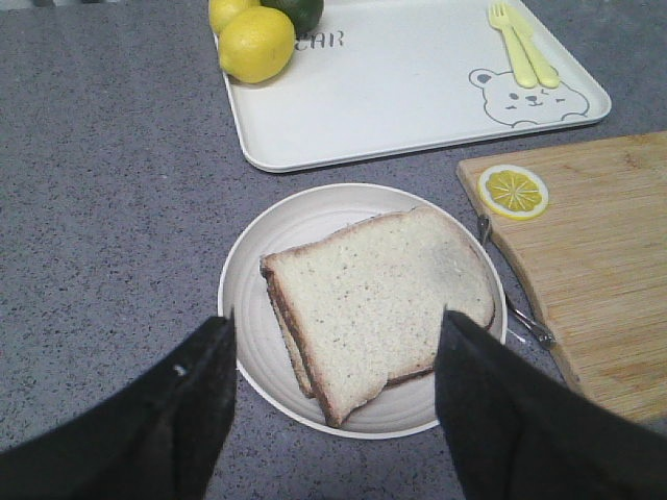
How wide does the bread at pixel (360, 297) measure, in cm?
To fit around the bread at pixel (360, 297), the fingers should spread 15.3 centimetres.

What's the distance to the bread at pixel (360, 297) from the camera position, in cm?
The z-distance from the camera to the bread at pixel (360, 297) is 34.6 centimetres.

